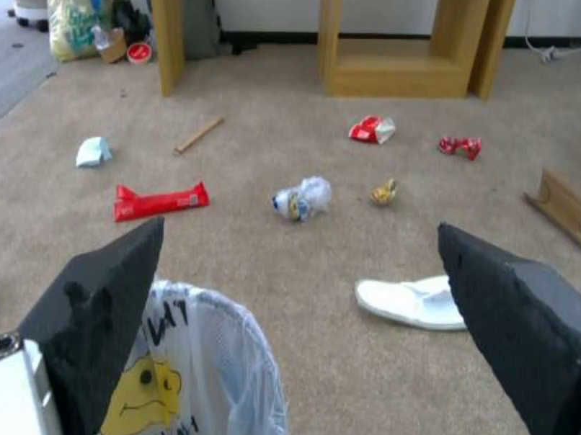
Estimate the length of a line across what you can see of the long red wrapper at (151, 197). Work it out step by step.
Physical size: about 22.3 cm
Edges: (115, 204), (205, 189)
Size in the image = sqrt((205 - 115)^2 + (204 - 189)^2) = 91 px
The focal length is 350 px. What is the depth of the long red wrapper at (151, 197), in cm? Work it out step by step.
Depth = focal length * physical size / size in the image = 350 * 22.3 / 91 = 85.8 cm
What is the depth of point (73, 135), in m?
1.181
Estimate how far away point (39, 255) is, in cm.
78.8
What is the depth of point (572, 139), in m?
1.196
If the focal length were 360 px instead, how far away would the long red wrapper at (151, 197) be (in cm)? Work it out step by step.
Depth = focal length * physical size / size in the image = 360 * 22.3 / 91 = 88.2 cm
